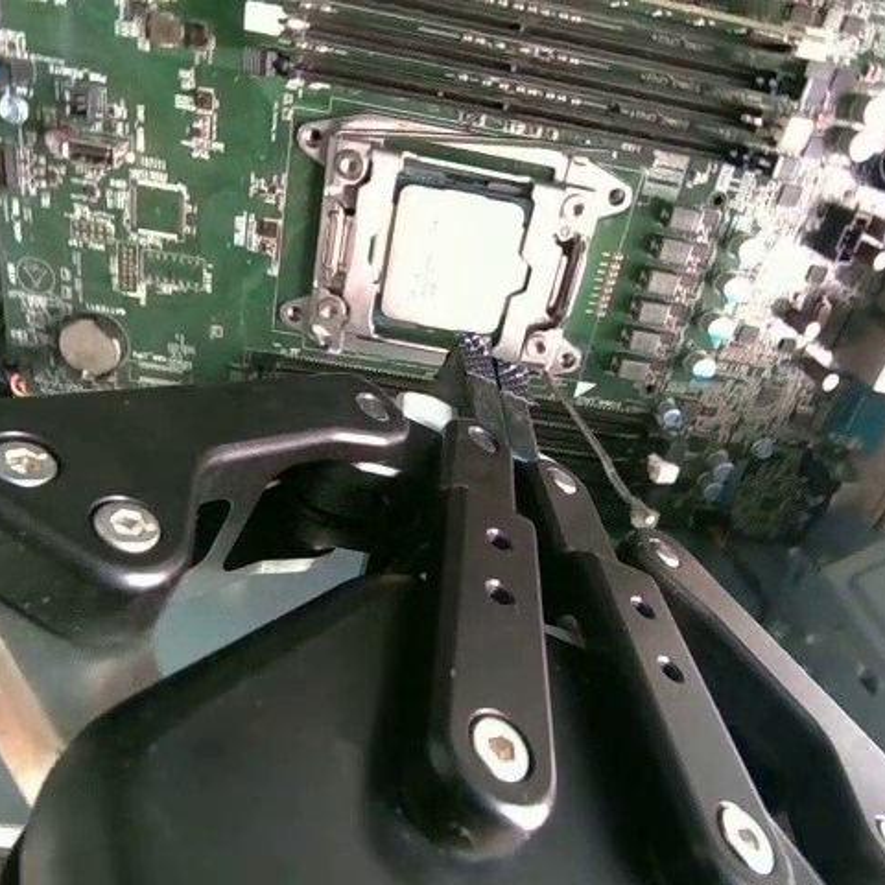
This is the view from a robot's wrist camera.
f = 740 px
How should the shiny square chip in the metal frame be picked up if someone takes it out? Hold it by its edges and avoid touching the contacts underneath.
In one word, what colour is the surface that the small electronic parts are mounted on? Green
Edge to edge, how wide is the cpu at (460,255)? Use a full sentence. The cpu at (460,255) is roughly 44 millimeters across.
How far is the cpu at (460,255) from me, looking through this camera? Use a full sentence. The cpu at (460,255) appears at a camera distance of 226 millimeters.
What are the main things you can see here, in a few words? Circuit board, processor in socket, memory slots, coin battery, black gripper
